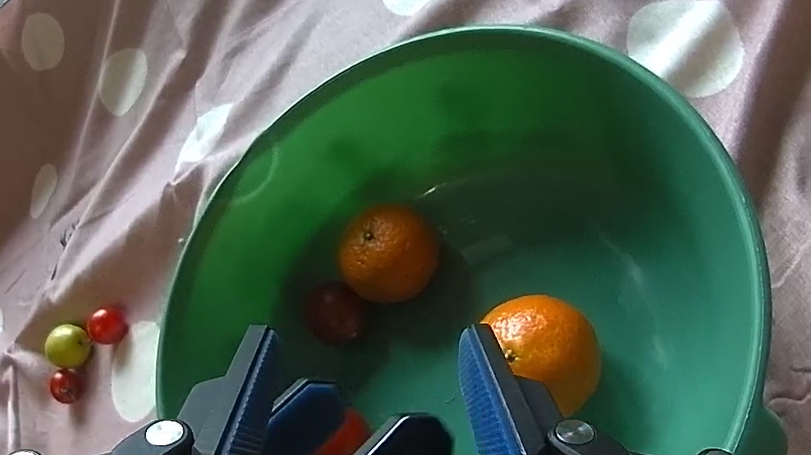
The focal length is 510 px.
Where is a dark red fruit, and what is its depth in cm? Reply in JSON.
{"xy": [333, 311], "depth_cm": 21.7}
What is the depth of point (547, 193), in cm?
20.1
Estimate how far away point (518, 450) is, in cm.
7.4
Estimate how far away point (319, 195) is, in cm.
23.2
